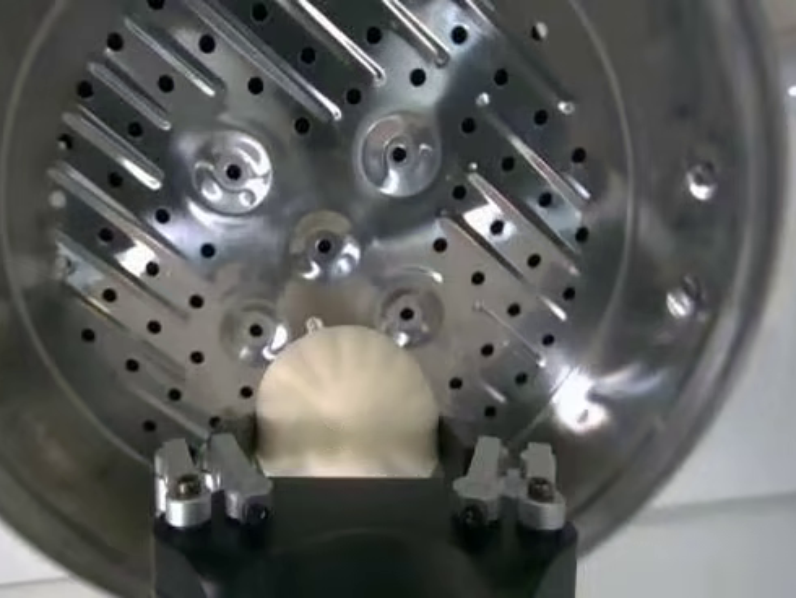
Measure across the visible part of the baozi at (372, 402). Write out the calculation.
Actual span ≈ 7.9 cm
Endpoints: (255, 402), (436, 402)
Apparent span = 436 - 255 = 181 px
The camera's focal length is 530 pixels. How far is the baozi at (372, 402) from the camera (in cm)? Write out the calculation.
Distance from the camera = focal length × actual span / apparent span = 530 × 7.9 / 181 = 23.1 cm
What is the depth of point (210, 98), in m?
0.219
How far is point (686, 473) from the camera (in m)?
0.471
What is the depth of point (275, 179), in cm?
22.9
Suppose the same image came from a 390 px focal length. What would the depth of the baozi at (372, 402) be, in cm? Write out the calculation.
Distance from the camera = focal length × actual span / apparent span = 390 × 7.9 / 181 = 17.0 cm
